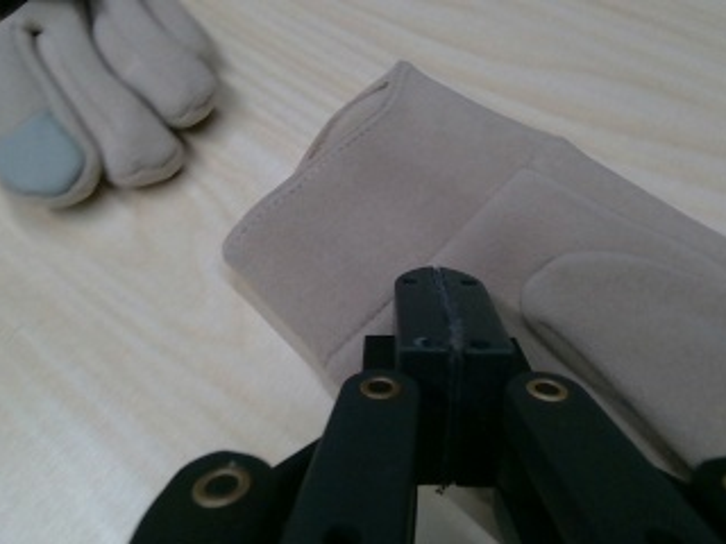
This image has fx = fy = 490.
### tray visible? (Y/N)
N

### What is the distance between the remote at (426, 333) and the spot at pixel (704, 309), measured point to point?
I can't tell, because I don't see any remote.

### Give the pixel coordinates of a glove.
(448, 205)

